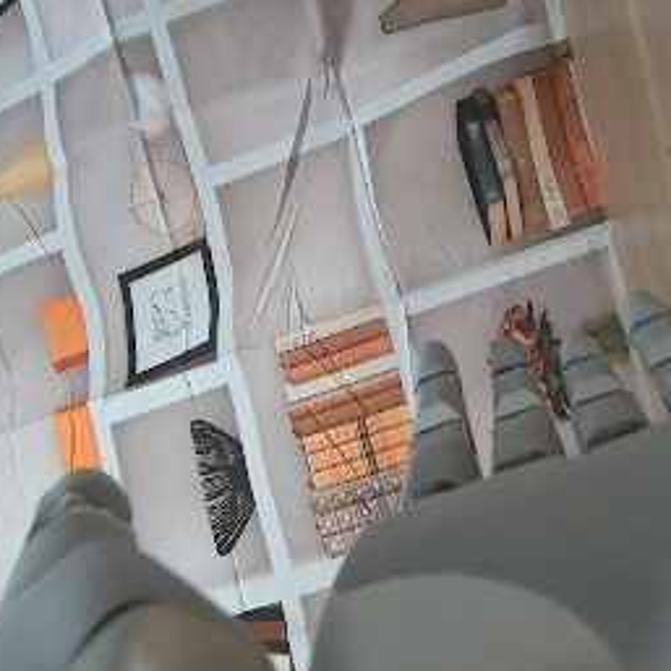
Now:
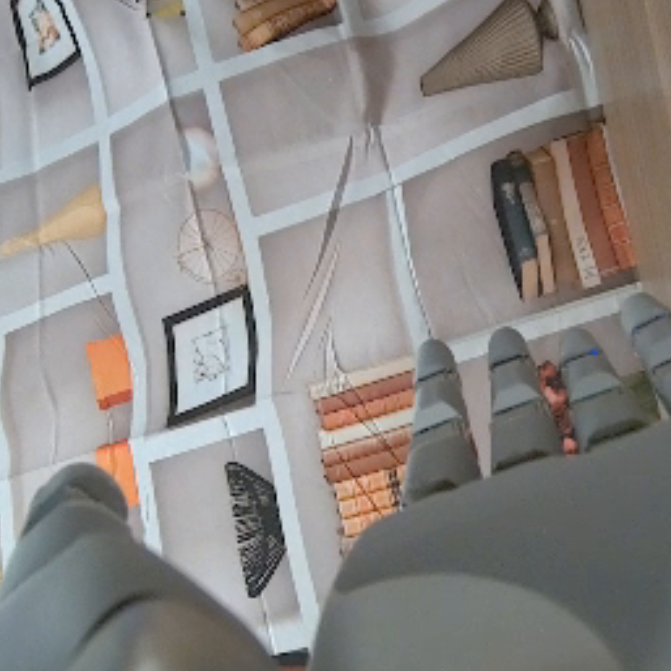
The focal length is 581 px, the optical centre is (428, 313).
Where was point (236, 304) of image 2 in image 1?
[195, 257]
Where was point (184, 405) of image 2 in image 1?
[144, 365]
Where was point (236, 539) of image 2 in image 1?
[203, 497]
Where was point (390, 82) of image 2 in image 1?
[348, 20]
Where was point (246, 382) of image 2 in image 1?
[208, 338]
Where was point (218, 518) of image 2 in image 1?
[183, 477]
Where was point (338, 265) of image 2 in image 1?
[299, 213]
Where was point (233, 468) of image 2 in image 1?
[199, 426]
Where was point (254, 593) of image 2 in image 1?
[224, 551]
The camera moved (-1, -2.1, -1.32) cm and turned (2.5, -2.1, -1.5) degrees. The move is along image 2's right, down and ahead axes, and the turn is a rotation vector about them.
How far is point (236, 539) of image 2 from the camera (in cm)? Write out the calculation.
In image 1: (203, 497)
Lens distortion: small, but non-square pixels can throw off triangulation
Depth: about 53.8 cm
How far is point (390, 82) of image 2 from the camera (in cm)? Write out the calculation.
In image 1: (348, 20)
Lens distortion: small, but non-square pixels can throw off triangulation
Depth: about 57.6 cm
